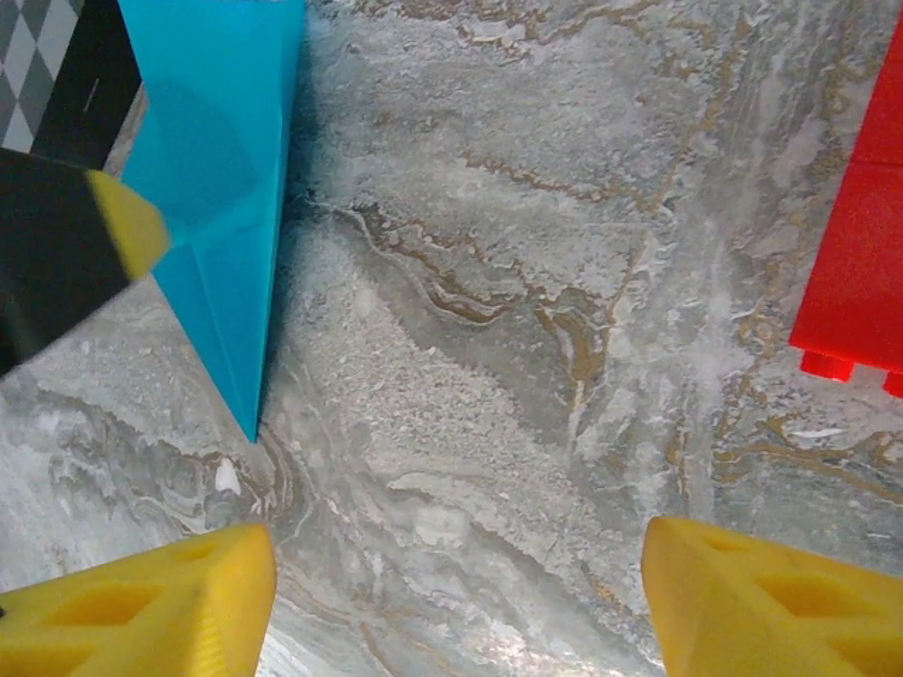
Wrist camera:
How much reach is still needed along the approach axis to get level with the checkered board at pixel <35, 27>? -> 31.0 cm
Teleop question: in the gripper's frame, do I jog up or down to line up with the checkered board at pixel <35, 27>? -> Up
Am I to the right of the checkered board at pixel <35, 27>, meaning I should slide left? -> Yes
